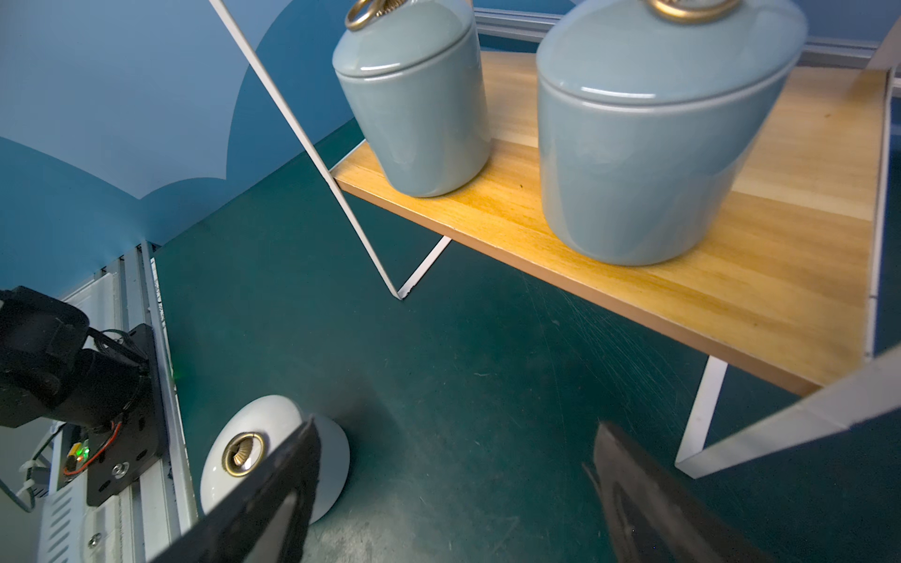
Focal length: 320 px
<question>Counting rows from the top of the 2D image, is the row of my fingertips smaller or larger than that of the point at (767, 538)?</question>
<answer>smaller</answer>
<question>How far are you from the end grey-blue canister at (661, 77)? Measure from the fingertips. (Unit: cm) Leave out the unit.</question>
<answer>11.6</answer>
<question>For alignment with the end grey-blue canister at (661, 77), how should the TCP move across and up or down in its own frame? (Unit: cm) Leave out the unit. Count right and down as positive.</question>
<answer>[5.9, -9.2]</answer>
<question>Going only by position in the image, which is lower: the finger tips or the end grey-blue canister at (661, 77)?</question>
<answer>the finger tips</answer>
